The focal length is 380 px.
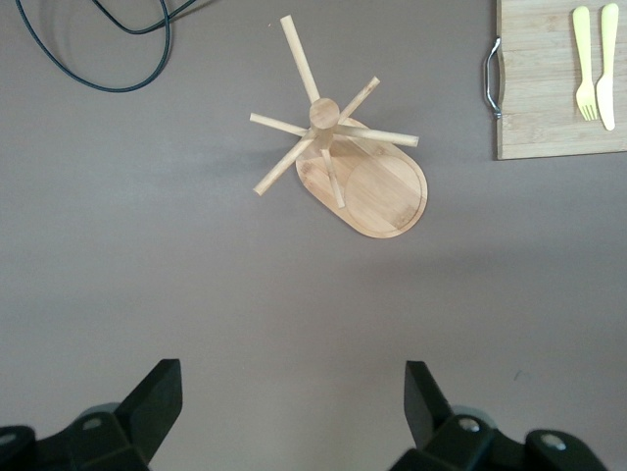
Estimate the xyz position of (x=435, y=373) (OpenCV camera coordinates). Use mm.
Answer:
(199, 223, 633)

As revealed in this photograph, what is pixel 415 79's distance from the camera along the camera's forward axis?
1.880 feet

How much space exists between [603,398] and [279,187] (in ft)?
2.125

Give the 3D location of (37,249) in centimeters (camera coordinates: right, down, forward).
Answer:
(-45.2, 1.6, 60.9)

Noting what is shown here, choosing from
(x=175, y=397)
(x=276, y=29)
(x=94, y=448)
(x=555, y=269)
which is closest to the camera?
(x=94, y=448)

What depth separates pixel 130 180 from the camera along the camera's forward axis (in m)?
0.595

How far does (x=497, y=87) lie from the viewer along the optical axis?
569 mm

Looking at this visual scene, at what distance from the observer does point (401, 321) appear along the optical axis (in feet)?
2.040

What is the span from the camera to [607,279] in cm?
61.0

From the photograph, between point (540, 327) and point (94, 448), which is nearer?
point (94, 448)

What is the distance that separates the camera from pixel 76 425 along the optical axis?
10.6 cm

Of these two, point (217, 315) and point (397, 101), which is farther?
point (217, 315)

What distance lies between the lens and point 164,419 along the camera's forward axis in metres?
0.136

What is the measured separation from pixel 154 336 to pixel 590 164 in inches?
29.55

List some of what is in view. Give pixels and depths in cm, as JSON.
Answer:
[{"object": "rack", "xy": [323, 117], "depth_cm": 30.1}]

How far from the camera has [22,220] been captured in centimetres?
60.3

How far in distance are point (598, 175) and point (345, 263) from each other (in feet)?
1.375

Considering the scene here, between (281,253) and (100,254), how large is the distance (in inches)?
11.57
